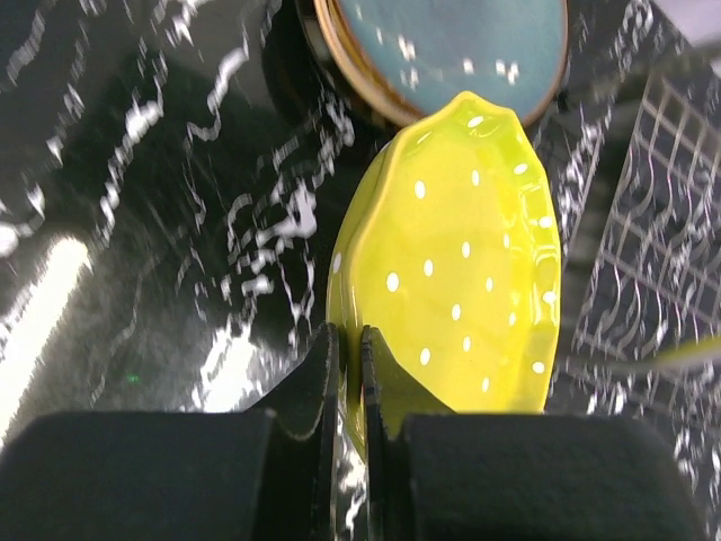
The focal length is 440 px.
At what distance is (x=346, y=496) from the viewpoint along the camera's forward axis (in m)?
0.370

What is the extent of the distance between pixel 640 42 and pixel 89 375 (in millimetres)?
639

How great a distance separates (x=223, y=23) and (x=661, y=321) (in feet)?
1.904

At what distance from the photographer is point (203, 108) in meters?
0.306

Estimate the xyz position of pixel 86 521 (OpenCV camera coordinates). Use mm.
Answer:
(-18, 17, 29)

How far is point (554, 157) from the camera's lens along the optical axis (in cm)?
45.2

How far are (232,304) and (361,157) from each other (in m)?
0.156

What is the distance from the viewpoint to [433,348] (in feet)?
0.683

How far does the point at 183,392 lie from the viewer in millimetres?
310

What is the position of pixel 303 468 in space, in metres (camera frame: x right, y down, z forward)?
(-0.007, 0.022, 0.050)

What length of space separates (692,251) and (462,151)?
52.3 centimetres

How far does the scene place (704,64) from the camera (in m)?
0.341

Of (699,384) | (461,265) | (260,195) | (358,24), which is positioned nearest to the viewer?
(461,265)

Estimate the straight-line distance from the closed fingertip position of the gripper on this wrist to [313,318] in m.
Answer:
0.204

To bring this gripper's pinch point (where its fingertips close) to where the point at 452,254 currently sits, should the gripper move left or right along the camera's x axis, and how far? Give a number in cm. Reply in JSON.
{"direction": "right", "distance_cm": 4.6}

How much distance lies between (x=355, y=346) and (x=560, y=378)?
1.338ft

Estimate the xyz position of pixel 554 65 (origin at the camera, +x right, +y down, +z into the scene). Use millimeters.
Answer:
(153, -166, 346)

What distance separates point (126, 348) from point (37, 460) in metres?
0.297

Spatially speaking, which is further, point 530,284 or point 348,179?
point 348,179

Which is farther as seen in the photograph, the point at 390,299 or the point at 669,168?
the point at 669,168

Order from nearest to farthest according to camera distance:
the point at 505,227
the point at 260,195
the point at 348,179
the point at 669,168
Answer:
the point at 505,227, the point at 260,195, the point at 348,179, the point at 669,168

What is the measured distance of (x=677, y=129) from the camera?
45.6 centimetres

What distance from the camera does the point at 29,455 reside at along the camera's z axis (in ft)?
0.104

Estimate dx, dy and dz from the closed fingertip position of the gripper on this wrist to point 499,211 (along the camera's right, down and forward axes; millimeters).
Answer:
(77, -54, 91)

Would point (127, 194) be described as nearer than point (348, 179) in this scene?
Yes

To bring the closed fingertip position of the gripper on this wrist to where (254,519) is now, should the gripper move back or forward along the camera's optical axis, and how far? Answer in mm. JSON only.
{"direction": "back", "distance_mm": 113}

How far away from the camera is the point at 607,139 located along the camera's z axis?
1.348 ft
